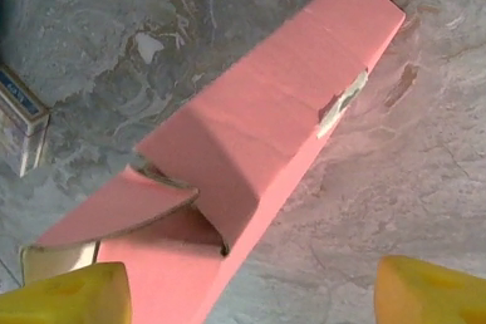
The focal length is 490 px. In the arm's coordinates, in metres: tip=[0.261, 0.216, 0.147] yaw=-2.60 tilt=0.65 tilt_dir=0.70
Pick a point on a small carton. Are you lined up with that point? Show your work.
Small carton: pixel (14, 119)
Going straight down, the gripper lands at: (459, 44)
Offset right in the image ≈ -0.310 m
Offset up in the image ≈ -0.131 m
Image right, in the arm's axes = (cos(yaw), sin(yaw)) = (cos(-2.60), sin(-2.60)) = (-0.857, -0.516)
Image up, in the arm's axes = (-sin(yaw), cos(yaw)) = (0.516, -0.857)
Move = offset right × image right + offset up × image up = -0.310 × (-0.857, -0.516) + (-0.131) × (0.516, -0.857) = (0.198, 0.272) m
Goal = tip + move = (0.261, 0.216) + (0.198, 0.272) = (0.459, 0.488) m
Distance to move = √(0.198² + 0.272²) = 0.336 m
Lined up (within 0.02 m)? 0.336 ≥ 0.02, so no
